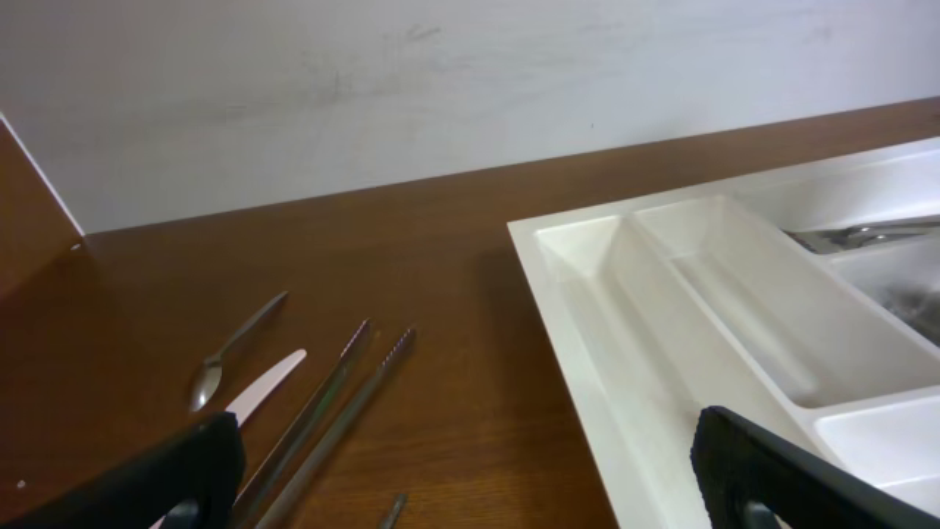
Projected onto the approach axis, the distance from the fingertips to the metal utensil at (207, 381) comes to 217 millimeters.
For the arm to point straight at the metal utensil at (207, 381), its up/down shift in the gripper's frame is 169 millimeters down.
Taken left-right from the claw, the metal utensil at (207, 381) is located 203 millimeters left.
